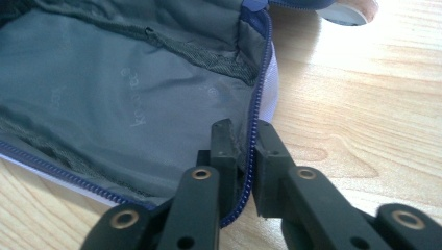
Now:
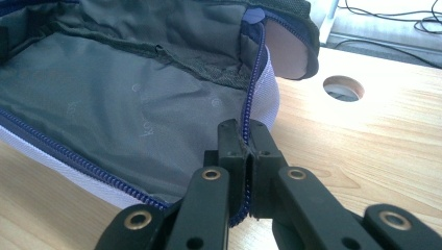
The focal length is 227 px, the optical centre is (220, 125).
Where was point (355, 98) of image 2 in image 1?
[364, 21]
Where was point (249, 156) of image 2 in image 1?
on the gripper
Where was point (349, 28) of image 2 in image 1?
out of view
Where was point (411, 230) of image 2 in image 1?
on the gripper
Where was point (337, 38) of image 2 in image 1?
out of view
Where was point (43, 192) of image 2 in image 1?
out of view
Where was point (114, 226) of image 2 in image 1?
on the gripper
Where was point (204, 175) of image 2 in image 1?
on the gripper
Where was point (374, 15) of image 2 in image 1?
out of view
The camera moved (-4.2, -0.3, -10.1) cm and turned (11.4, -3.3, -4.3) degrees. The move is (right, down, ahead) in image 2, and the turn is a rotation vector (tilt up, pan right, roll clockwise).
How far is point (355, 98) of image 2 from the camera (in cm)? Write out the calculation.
Same point in image 1: (364, 21)
Lens distortion: small
Without the rotation = (364, 21) rotated by (-11.4, 3.3, 4.3) degrees = (379, 80)
Shift in x = 379 - 355 = 24 px
Pixels from centre = 379 - 220 = 159 px
Depth = (focal length × move right - pixels from centre × move ahead) / shift = (227 × (-4.2) - 159 × (-10.1)) / 24 = (-953.4 - (-1605.9)) / 24 = 652.5 / 24 = 27.2 cm
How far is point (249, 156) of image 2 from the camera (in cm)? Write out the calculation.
Same point in image 1: it moves with the camera, so can't triangulate
Depth ≈ 8.3 cm
